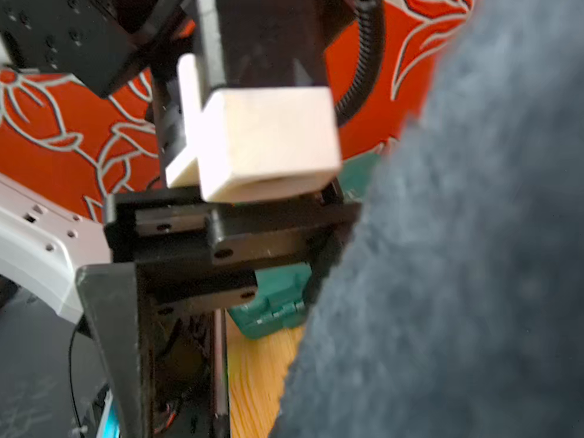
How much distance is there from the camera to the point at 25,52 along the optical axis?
22.3 centimetres

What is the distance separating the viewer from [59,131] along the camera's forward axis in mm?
574

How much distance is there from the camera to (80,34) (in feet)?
0.680

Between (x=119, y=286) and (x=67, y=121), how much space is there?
1.636 feet

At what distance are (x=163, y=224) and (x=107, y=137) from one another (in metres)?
0.491

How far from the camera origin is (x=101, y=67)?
21.1 cm

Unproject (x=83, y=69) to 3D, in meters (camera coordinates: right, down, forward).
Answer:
(-0.113, -0.076, 0.216)

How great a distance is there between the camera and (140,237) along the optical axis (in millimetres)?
171

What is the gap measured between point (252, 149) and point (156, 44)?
5.71 inches

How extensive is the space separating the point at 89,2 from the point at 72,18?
0.015 meters

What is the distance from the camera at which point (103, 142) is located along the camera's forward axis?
592 millimetres

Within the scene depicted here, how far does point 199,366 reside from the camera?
0.384 m

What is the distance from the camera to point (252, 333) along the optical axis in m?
0.415

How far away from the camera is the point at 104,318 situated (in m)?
0.162

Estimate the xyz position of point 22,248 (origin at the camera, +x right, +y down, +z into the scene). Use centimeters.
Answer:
(-19.5, 2.0, 29.2)

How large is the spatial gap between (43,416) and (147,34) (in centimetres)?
41.1

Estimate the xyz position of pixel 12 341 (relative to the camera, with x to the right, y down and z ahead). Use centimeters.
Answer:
(-38.0, 15.5, 55.3)
